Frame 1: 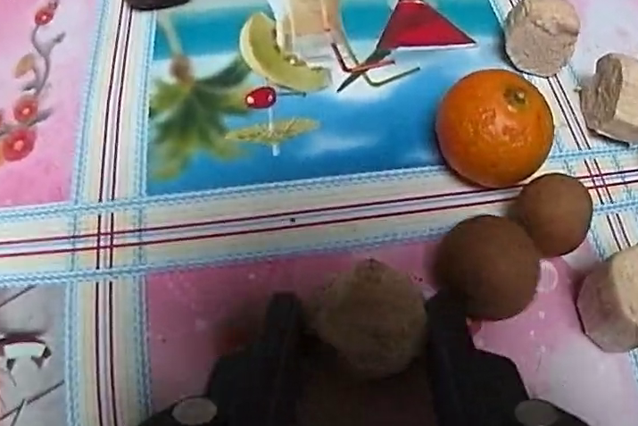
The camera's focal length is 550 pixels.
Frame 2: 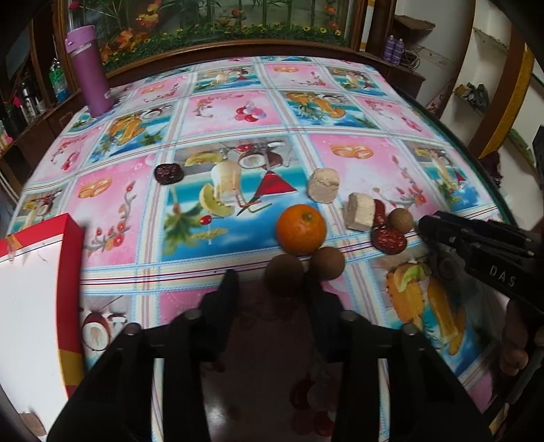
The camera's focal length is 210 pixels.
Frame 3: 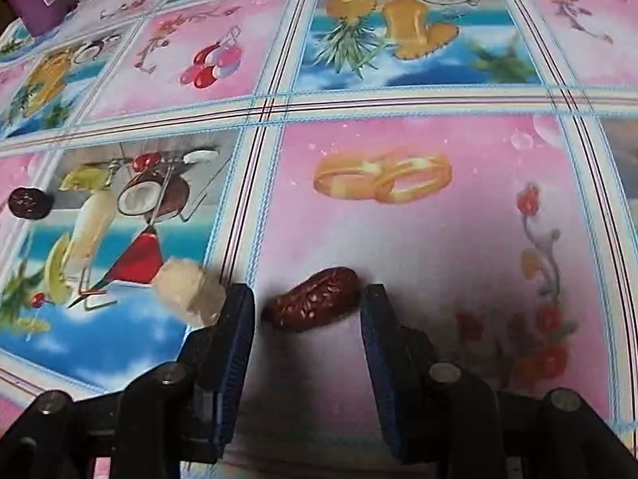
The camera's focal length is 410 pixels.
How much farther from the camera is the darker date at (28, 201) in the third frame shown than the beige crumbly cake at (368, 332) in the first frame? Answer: 7.8 centimeters
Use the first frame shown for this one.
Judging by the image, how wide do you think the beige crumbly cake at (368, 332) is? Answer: 2.2 centimeters
